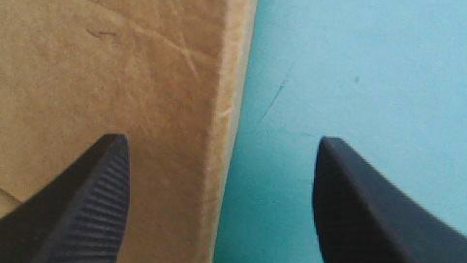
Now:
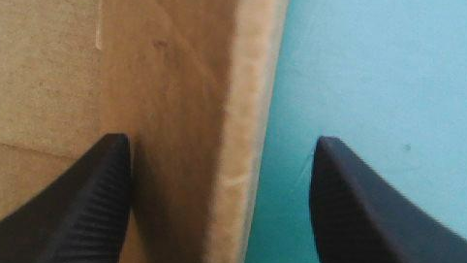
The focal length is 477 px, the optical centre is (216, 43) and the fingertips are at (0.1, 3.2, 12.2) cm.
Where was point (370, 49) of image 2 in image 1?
[329, 5]
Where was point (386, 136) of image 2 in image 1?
[340, 71]
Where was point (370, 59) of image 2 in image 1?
[329, 12]
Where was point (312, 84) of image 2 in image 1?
[282, 32]
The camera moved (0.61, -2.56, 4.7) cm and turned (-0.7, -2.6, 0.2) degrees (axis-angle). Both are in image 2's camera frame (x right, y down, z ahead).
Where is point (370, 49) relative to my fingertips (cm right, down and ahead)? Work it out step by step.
In image 1: (329, 5)
Lens distortion: small
Corrected for the turn = (329, 5) rotated by (0.7, 2.6, -0.2) degrees = (352, -2)
Shift in y = -2 - 49 = -51 px
Pixels from centre = -2 - 43 = -45 px
Depth = (focal length · move down - pixels from centre · move ahead) / shift = (477 · (-2.56) - (-45) · 4.7) / (-51) = (-1221.12 - (-211.5)) / (-51) = -1009.62 / (-51) = 19.8 cm
Right of the camera = (x - centre x) · depth / focal length = (370 - 216) · 19.8 / 477 = 6.4 cm
Down from the camera = (y - centre y) · depth / focal length = (49 - 43) · 19.8 / 477 = 0.2 cm
From the fingertips = (right, down, depth) - fingertips = (6.4, 0.2, 19.8) - (0.1, 3.2, 12.2) = (6.3, -3.0, 7.6) cm
Is that point where the fingertips would close? no
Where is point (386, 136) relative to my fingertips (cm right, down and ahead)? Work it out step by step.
In image 1: (340, 71)
Lens distortion: small
Corrected for the turn = (340, 71) rotated by (0.7, 2.6, -0.2) degrees = (363, 65)
Shift in y = 65 - 136 = -71 px
Pixels from centre = 65 - 43 = 22 px
Depth = (focal length · move down - pixels from centre · move ahead) / shift = (477 · (-2.56) - 22 · 4.7) / (-71) = (-1221.12 - 103.4) / (-71) = -1324.52 / (-71) = 18.7 cm
Right of the camera = (x - centre x) · depth / focal length = (386 - 216) · 18.7 / 477 = 6.7 cm
Down from the camera = (y - centre y) · depth / focal length = (136 - 43) · 18.7 / 477 = 3.6 cm
From the fingertips = (right, down, depth) - fingertips = (6.7, 3.6, 18.7) - (0.1, 3.2, 12.2) = (6.6, 0.4, 6.5) cm
Is that point where the fingertips would close? no
